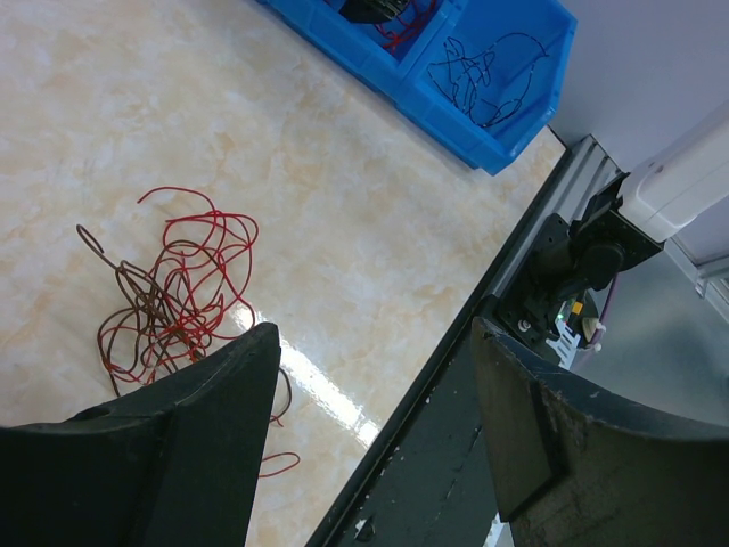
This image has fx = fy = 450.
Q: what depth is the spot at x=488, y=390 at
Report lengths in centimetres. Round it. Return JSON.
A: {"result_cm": 13}
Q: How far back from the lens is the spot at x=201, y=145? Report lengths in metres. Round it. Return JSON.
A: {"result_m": 0.39}
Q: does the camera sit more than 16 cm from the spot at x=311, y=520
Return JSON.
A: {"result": true}
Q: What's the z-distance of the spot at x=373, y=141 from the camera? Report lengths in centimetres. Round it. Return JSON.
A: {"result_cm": 49}
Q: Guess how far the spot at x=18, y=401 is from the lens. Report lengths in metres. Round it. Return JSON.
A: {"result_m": 0.27}
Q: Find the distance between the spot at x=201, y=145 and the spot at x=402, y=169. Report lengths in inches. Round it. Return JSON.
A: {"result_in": 8}
